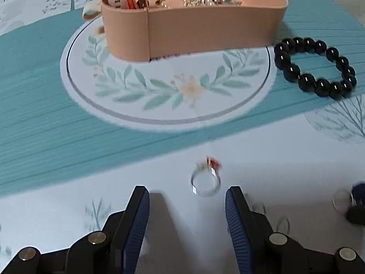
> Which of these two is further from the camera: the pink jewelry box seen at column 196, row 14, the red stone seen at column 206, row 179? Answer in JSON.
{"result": "pink jewelry box"}
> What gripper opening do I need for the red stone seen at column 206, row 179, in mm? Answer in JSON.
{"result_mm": 17}
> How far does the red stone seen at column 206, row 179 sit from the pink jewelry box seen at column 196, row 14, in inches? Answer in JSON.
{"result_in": 4.9}
